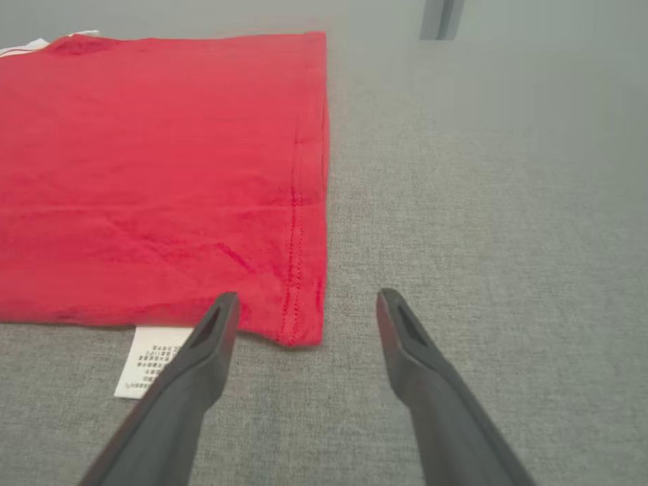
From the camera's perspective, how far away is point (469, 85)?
289 mm

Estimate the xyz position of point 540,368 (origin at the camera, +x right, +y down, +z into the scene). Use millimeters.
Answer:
(86, 50, 137)

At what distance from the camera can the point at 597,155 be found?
229 millimetres

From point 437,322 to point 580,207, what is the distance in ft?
0.377

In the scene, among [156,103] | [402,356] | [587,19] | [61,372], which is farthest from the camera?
[587,19]

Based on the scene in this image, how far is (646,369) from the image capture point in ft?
0.446

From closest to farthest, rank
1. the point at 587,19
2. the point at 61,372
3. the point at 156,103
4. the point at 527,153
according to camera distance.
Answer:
1. the point at 61,372
2. the point at 527,153
3. the point at 156,103
4. the point at 587,19

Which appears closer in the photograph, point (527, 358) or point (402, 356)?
point (402, 356)

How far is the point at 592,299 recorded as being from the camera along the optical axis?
6.17 inches

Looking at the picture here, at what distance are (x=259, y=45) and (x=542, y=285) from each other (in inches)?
13.08

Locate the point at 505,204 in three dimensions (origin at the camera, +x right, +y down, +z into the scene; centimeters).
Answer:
(9.8, -2.0, 19.4)

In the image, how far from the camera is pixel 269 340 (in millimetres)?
141

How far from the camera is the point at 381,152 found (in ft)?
0.718

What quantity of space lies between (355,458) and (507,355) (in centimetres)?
7.4

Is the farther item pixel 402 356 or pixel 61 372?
pixel 61 372

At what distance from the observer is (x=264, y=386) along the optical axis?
0.130 meters

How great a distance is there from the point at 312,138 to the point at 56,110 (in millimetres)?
201

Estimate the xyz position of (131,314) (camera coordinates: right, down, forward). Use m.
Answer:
(-0.083, 0.031, 0.140)

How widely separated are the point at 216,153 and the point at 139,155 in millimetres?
48

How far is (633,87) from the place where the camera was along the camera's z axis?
1.000ft

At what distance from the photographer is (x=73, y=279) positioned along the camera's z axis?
0.151m

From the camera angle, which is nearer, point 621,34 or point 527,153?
point 527,153

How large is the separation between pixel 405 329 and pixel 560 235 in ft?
0.454
